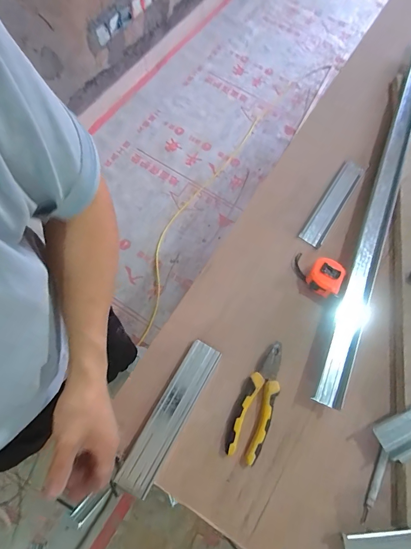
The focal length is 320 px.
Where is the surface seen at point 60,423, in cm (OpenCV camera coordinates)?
(-16.1, 16.4, 35.4)

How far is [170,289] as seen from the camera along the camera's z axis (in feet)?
4.36

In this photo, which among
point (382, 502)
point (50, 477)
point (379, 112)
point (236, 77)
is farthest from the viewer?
point (236, 77)

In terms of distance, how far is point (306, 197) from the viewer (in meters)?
0.70

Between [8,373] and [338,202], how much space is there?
0.64 metres

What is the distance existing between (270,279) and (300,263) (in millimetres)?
67

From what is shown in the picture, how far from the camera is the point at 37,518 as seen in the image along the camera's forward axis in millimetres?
1055

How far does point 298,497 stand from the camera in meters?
0.50

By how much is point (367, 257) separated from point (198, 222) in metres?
0.97

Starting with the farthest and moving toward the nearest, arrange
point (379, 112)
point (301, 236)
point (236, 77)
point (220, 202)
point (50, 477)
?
point (236, 77) > point (220, 202) > point (379, 112) > point (301, 236) > point (50, 477)

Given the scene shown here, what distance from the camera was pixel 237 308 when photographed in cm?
60.0

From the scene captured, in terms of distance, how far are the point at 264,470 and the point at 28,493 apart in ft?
3.27

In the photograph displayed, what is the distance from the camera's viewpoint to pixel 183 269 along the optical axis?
4.656ft

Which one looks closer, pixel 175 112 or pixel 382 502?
pixel 382 502

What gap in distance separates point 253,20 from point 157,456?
7.666ft

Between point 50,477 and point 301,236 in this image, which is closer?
point 50,477

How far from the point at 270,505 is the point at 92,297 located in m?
0.42

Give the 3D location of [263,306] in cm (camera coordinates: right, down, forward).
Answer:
(11.1, 6.1, 60.8)

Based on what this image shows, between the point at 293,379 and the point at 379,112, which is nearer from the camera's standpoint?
the point at 293,379

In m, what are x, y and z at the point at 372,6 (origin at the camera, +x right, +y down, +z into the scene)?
(1.079, -1.735, 2.072)

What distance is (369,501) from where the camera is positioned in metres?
0.49

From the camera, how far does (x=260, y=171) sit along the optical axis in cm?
158.3

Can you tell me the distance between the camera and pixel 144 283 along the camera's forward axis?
4.479ft
